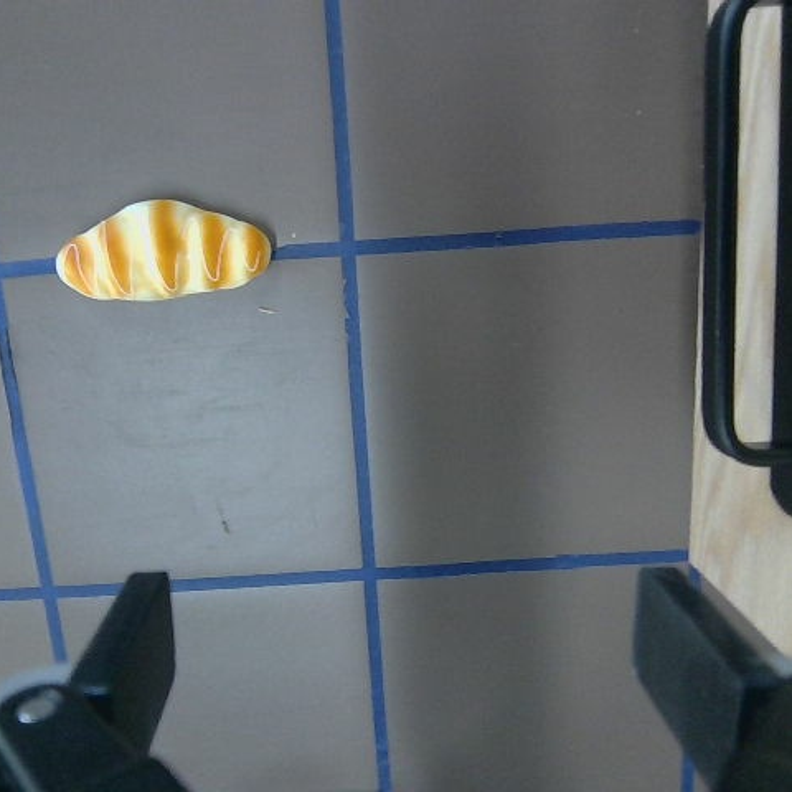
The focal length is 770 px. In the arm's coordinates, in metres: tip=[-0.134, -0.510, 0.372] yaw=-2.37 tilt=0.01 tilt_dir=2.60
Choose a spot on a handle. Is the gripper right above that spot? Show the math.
Handle: pixel (782, 248)
Where the gripper would land: (375, 329)
Offset right in the picture ≈ 0.151 m
Offset up in the picture ≈ 0.061 m
Picture right, in the arm's axes = (cos(yaw), sin(yaw)) = (cos(-2.37), sin(-2.37)) = (-0.717, -0.697)
Picture up, in the arm's axes = (-sin(yaw), cos(yaw)) = (0.697, -0.717)
Move = offset right × picture right + offset up × picture up = 0.151 × (-0.717, -0.697) + 0.061 × (0.697, -0.717) = (-0.066, -0.149) m
New position = tip + move = (-0.134, -0.510) + (-0.066, -0.149) = (-0.200, -0.659) m
Length of the move = √((-0.066)² + (-0.149)²) = 0.163 m
Lined up (within 0.02 m)? 0.163 ≥ 0.02, so no
